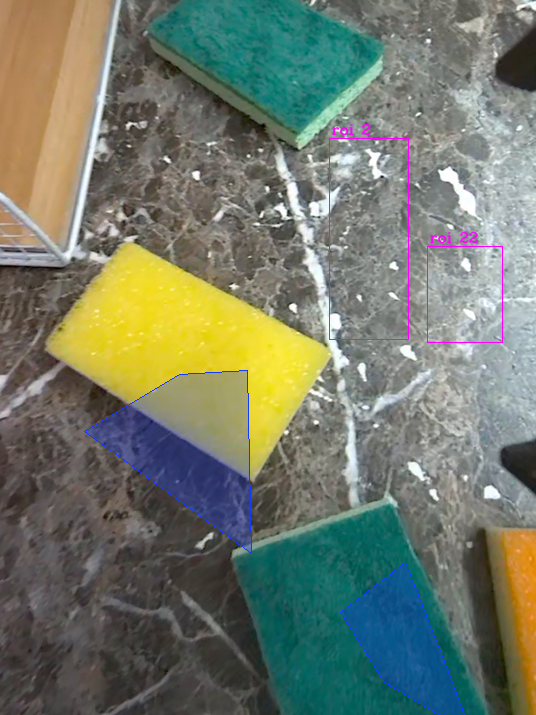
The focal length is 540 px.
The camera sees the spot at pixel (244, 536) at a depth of 267 millimetres.
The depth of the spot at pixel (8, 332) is 288 millimetres.
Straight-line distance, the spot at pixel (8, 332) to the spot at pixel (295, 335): 147 millimetres.
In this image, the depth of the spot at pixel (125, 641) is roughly 261 millimetres.
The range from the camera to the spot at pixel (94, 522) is 270 millimetres.
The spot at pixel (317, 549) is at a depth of 246 millimetres.
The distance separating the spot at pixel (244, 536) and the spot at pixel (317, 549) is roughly 36 millimetres.
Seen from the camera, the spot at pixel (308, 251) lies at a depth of 290 millimetres.
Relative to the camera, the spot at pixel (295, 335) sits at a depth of 262 millimetres.
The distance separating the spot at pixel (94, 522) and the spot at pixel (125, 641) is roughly 51 millimetres.
